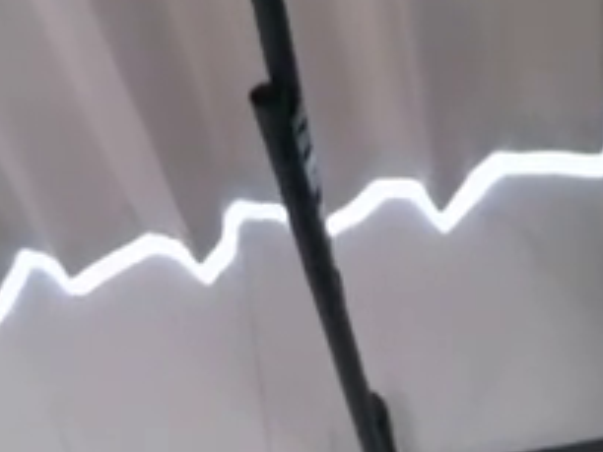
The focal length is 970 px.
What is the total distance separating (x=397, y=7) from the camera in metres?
1.303

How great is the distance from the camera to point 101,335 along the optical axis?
144.6 cm

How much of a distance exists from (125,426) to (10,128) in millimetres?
453

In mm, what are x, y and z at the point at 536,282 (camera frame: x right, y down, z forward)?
(328, 79, 1403)

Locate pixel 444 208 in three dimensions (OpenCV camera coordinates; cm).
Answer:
(21.5, -2.8, 150.8)

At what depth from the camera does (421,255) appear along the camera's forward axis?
1461 mm

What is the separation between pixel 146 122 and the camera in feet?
4.393

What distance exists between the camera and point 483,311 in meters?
1.384

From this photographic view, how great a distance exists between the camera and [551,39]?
138.5cm

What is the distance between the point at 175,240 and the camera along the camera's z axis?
150.1 cm

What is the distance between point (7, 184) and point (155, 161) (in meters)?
0.230

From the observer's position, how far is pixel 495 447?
49.54 inches

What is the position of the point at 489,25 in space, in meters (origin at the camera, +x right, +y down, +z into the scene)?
(0.256, -0.279, 1.357)

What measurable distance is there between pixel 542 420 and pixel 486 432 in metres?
0.072

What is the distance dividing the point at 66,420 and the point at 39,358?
0.121m

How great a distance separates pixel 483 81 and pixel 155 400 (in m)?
0.660

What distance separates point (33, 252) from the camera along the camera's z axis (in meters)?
1.518
